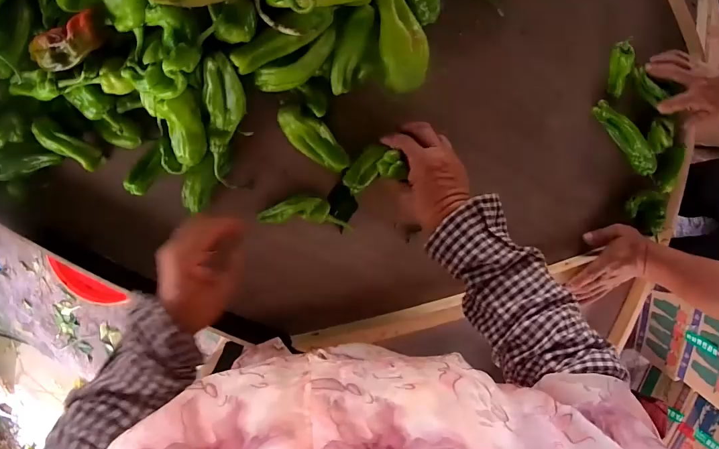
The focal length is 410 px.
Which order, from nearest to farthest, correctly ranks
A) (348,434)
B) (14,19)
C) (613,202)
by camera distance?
1. (348,434)
2. (14,19)
3. (613,202)

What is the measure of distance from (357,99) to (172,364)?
345 millimetres

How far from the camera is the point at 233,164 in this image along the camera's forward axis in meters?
0.47

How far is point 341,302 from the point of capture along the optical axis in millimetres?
555

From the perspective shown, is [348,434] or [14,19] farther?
[14,19]

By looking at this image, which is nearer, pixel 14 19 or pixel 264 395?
pixel 264 395

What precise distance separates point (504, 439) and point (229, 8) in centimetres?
40.7

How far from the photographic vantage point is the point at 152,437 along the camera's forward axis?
18.0cm

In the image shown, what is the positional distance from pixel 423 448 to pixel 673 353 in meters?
1.64

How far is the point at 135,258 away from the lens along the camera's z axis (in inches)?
17.59

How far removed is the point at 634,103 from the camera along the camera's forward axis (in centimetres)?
56.5

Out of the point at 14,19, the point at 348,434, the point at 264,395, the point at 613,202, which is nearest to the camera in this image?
the point at 348,434

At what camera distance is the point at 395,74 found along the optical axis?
1.353ft

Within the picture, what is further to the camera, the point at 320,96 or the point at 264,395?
the point at 320,96

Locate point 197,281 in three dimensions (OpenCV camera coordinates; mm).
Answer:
(-135, 48, 326)

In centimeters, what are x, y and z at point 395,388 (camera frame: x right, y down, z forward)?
(2.5, 10.6, 25.2)

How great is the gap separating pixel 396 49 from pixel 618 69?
0.37 meters

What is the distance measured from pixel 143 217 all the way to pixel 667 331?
5.623 feet

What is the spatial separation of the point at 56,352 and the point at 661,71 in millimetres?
1827

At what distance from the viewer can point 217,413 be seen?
8.89 inches

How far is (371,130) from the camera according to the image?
1.571 ft

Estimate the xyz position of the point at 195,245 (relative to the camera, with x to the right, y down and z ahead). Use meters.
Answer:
(-0.137, 0.018, 0.327)

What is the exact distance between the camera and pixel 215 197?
1.559 ft
